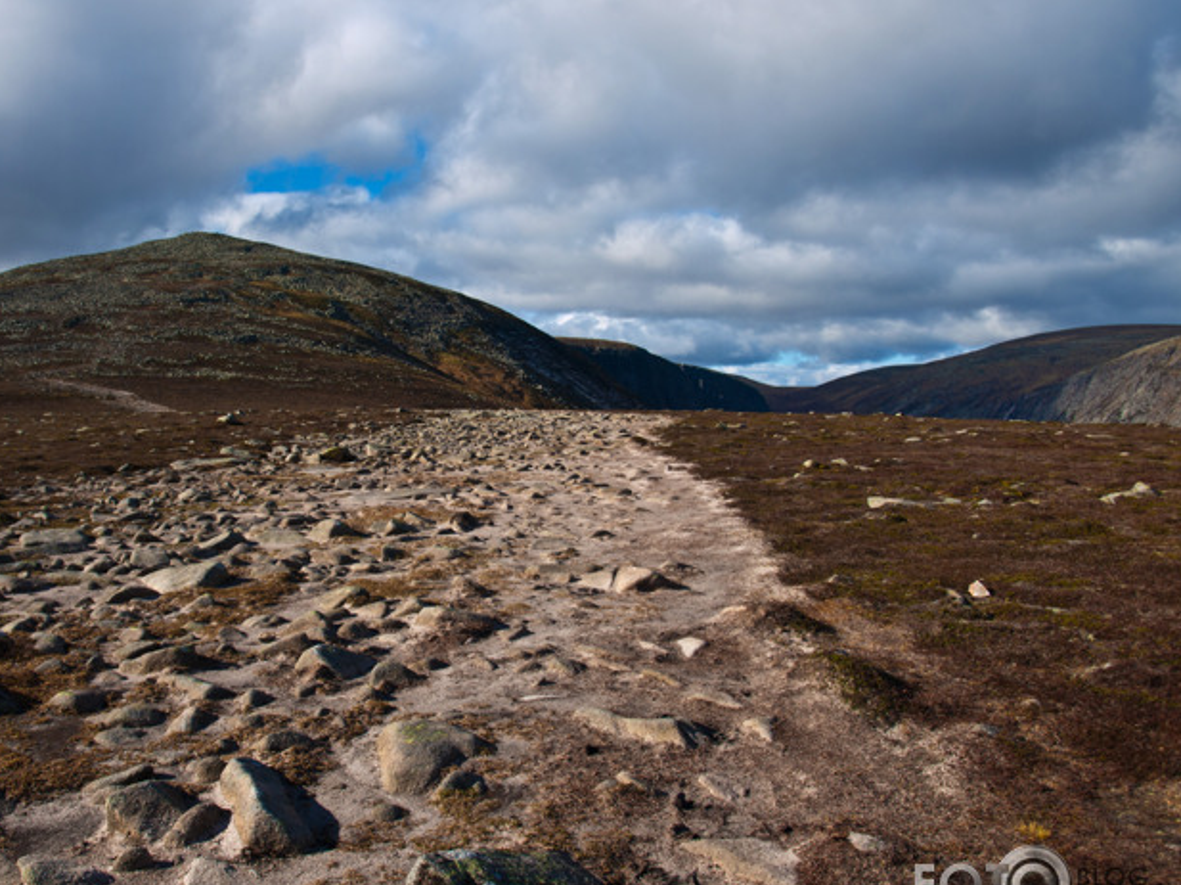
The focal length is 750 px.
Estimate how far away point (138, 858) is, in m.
5.08
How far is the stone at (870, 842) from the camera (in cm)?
500.8
